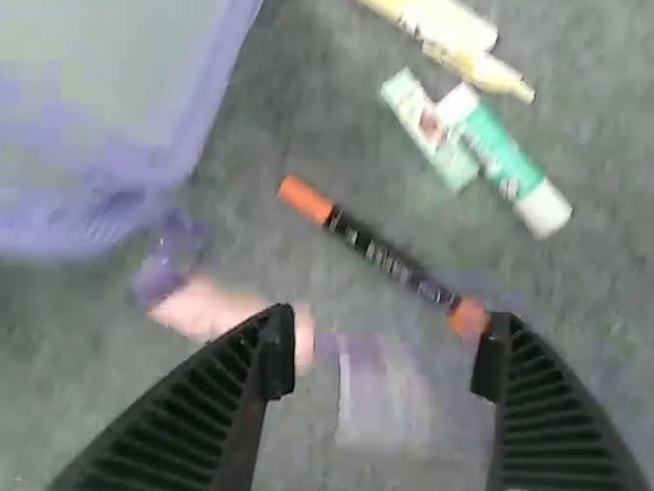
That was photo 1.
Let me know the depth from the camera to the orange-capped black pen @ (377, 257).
That's 10.9 in.

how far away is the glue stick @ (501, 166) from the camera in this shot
Roughly 10.7 in.

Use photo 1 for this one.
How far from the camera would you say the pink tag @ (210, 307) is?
It's about 10.7 in away.

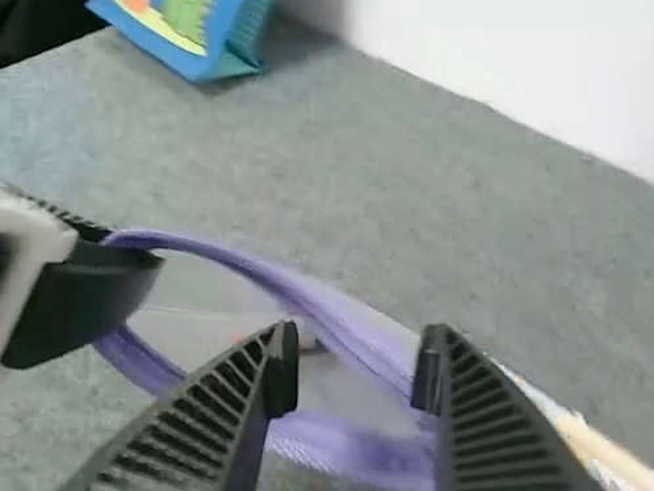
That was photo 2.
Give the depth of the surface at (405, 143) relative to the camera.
Estimated at 18.8 in.

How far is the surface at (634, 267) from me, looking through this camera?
15.1 in from the camera.

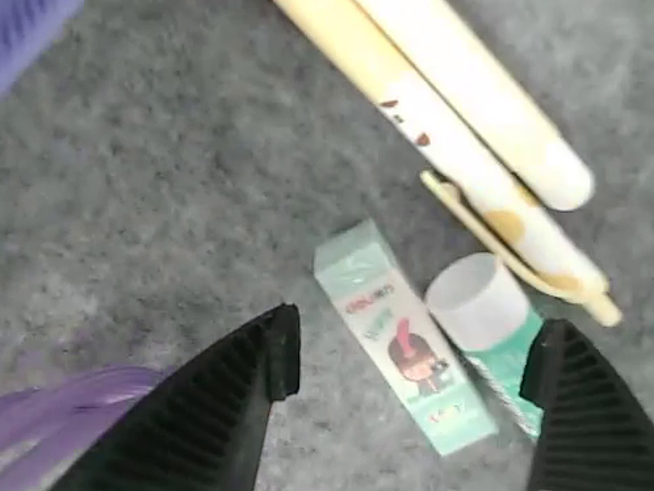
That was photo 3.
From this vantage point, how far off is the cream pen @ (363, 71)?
It's roughly 4.6 in from the lens.

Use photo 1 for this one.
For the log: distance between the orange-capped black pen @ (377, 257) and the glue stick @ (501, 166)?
Roughly 2.8 in.

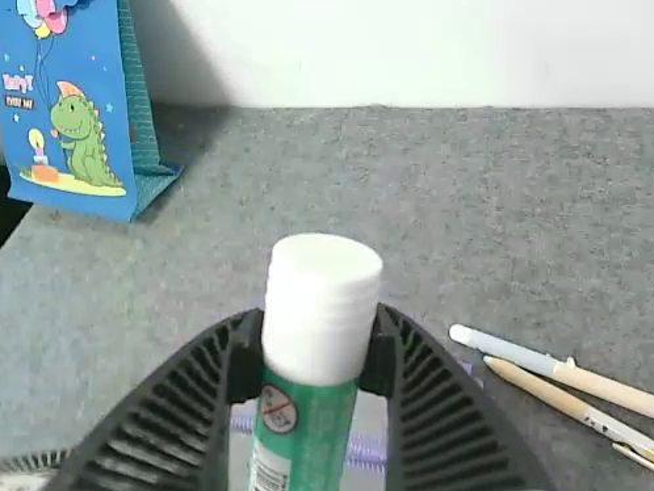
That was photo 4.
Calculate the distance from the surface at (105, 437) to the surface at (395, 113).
Looks like 19.5 in.

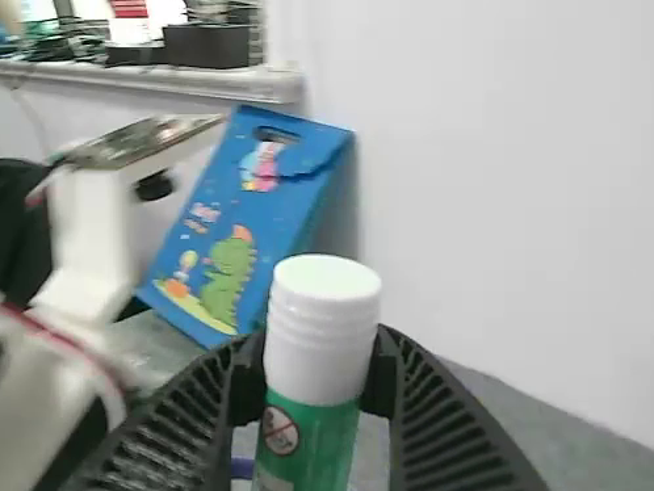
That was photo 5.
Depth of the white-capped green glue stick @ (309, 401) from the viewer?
The camera is 4.6 in from the white-capped green glue stick @ (309, 401).

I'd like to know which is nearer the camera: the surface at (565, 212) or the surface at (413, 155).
The closer one is the surface at (565, 212).

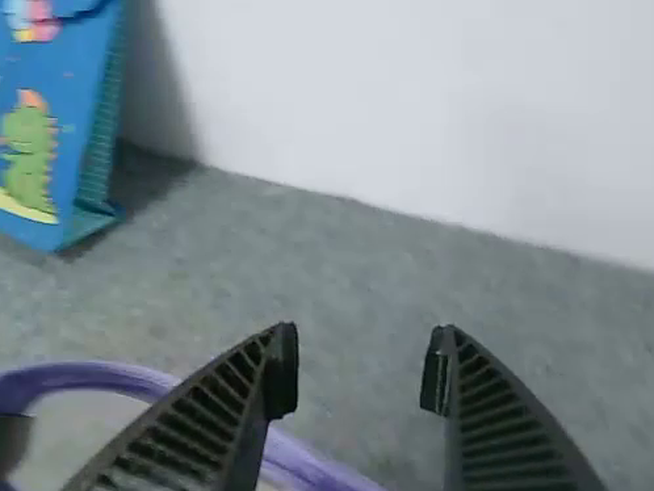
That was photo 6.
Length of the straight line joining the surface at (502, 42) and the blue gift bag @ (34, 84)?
Around 15.6 in.

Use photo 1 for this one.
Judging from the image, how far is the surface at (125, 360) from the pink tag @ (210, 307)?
Close to 1.7 in.

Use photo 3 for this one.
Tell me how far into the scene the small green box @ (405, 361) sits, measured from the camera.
Estimated at 5.3 in.

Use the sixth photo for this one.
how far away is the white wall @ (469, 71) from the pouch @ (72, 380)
About 13.1 in, straight-line.

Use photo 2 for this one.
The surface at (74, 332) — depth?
5.7 in from the camera.

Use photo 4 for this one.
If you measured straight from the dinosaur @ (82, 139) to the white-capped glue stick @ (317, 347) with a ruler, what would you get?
Around 21.3 in, point to point.

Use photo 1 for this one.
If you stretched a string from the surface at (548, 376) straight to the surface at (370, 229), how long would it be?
About 7.1 in, straight-line.

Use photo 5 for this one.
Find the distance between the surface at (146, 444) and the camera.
About 3.6 in.

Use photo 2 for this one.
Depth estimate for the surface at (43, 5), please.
Close to 30.5 in.

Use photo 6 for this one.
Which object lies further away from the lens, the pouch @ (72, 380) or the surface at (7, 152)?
The more distant is the surface at (7, 152).

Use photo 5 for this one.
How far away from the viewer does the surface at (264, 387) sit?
Looks like 4.8 in.

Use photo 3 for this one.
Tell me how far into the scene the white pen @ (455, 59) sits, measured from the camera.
The depth is 4.5 in.

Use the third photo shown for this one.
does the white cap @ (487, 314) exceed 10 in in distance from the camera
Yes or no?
No

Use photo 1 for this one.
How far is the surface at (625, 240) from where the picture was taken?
It's about 11.7 in away.

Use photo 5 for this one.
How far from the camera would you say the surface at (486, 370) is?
It's roughly 22.1 in from the lens.

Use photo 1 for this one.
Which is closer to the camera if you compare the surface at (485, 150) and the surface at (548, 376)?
Should be the surface at (548, 376).

